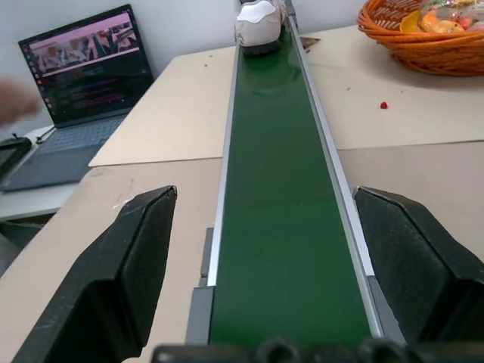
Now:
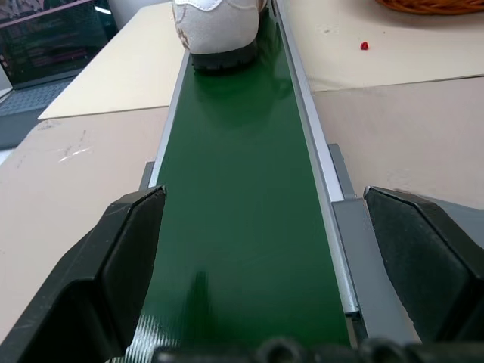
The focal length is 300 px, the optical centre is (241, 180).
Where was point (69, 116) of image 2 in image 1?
[117, 163]
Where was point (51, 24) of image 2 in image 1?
[94, 72]
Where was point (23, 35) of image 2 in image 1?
[68, 81]
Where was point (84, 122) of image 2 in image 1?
[131, 170]
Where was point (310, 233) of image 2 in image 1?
[354, 302]
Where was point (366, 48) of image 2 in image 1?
[385, 107]
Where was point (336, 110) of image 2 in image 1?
[362, 169]
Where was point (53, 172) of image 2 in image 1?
[108, 218]
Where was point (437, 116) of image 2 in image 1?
[453, 179]
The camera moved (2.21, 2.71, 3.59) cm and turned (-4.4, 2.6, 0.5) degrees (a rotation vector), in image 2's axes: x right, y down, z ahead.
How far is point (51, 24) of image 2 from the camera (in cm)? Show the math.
In image 1: (94, 72)
Lens distortion: small
Without the rotation = (94, 72) rotated by (4.4, -2.6, -0.5) degrees = (71, 44)
Shift in x = 71 − 51 = 20 px
Pixels from centre = 71 − 241 = -170 px
Depth = (focal length × move right − pixels from centre × move ahead) ÷ shift = (300 × 2.21 − (-170) × 3.59) ÷ 20 = (663 − (-610.3)) ÷ 20 = 1273.3 ÷ 20 = 63.7 cm
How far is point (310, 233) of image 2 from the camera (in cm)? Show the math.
In image 1: (354, 302)
Lens distortion: small
Without the rotation = (354, 302) rotated by (4.4, -2.6, -0.5) degrees = (337, 273)
Shift in y = 273 − 233 = 40 px
Pixels from centre = 273 − 180 = 93 px
Depth = (focal length × move down − pixels from centre × move ahead) ÷ shift = (300 × 2.71 − 93 × 3.59) ÷ 40 = (813 − 333.87) ÷ 40 = 479.13 ÷ 40 = 12.0 cm
